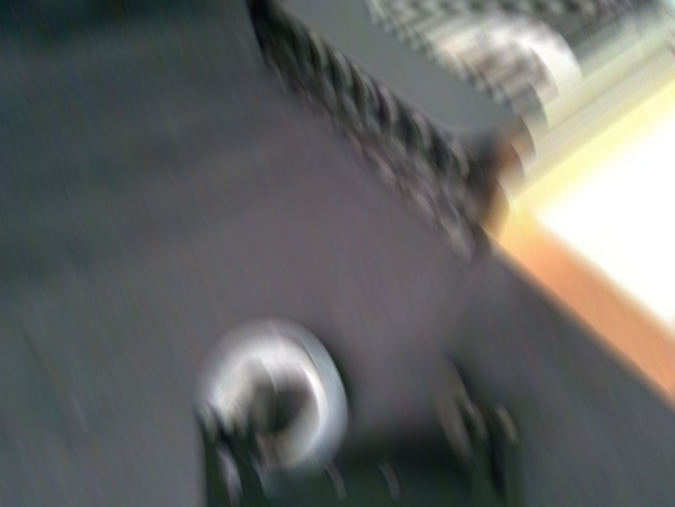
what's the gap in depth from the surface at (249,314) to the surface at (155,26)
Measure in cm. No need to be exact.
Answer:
~15 centimeters
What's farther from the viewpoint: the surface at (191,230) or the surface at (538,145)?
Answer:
The surface at (191,230)
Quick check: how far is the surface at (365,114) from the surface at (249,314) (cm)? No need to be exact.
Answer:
~14 centimeters
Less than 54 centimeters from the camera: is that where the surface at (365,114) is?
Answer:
Yes
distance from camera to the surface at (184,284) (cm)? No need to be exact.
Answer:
~23 centimeters
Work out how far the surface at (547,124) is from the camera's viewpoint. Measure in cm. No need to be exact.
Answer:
~18 centimeters
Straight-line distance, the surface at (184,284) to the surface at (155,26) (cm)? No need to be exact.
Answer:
~28 centimeters
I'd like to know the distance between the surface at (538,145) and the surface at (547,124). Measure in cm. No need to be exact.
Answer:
~1 centimeter
